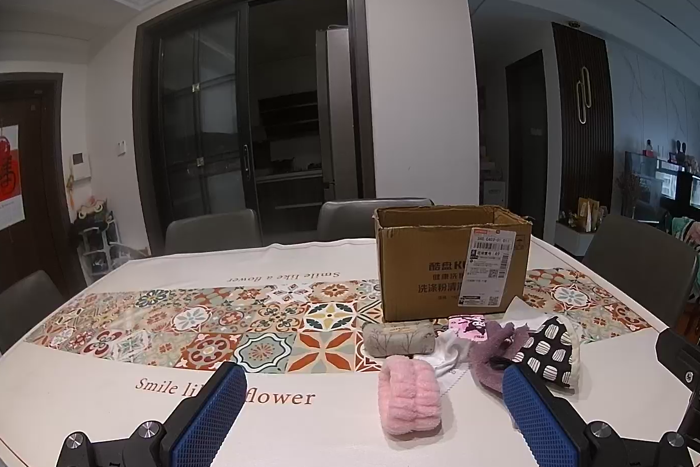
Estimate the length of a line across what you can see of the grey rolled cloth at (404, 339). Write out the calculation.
Physical size ≈ 9.4 cm
Endpoints: (363, 341), (435, 339)
Size in pixels = √((435 - 363)² + (341 - 339)²) = 72 px
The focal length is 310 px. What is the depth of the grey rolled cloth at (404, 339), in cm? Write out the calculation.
Depth = focal length · physical size / size in pixels = 310 · 9.4 / 72 = 40.5 cm
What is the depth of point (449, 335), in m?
0.379
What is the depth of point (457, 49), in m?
1.324
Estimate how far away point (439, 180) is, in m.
1.622
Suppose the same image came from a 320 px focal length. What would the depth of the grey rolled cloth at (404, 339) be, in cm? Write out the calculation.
Depth = focal length · physical size / size in pixels = 320 · 9.4 / 72 = 41.8 cm
